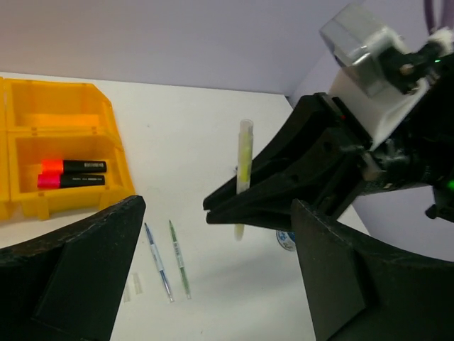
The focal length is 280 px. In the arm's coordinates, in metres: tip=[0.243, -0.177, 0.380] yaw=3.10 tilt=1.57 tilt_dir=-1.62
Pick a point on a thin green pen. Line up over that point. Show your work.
Thin green pen: pixel (177, 249)
Spot straight below the gripper: (115, 327)
Error right in the picture ~ 0.076 m
Error up in the picture ~ 0.134 m
Picture right, in the arm's axes = (cos(yaw), sin(yaw)) = (cos(3.10), sin(3.10)) = (-0.999, 0.042)
Picture up, in the arm's axes = (-sin(yaw), cos(yaw)) = (-0.042, -0.999)
Move = error right * picture right + error up * picture up = 0.076 * (-0.999, 0.042) + 0.134 * (-0.042, -0.999) = (-0.082, -0.131) m
Goal = tip + move = (0.243, -0.177) + (-0.082, -0.131) = (0.161, -0.308) m
Distance to move = sqrt((-0.082)**2 + (-0.131)**2) = 0.155 m
Already lined up (within 0.02 m)? 0.155 >= 0.02, so no
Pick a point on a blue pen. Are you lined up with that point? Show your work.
Blue pen: pixel (154, 252)
Spot straight below the gripper: (115, 327)
Error right in the picture ~ 0.037 m
Error up in the picture ~ 0.120 m
Picture right, in the arm's axes = (cos(yaw), sin(yaw)) = (cos(3.10), sin(3.10)) = (-0.999, 0.042)
Picture up, in the arm's axes = (-sin(yaw), cos(yaw)) = (-0.042, -0.999)
Move = error right * picture right + error up * picture up = 0.037 * (-0.999, 0.042) + 0.120 * (-0.042, -0.999) = (-0.042, -0.118) m
Goal = tip + move = (0.243, -0.177) + (-0.042, -0.118) = (0.201, -0.295) m
Distance to move = sqrt((-0.042)**2 + (-0.118)**2) = 0.125 m
Lined up (within 0.02 m)? 0.125 >= 0.02, so no
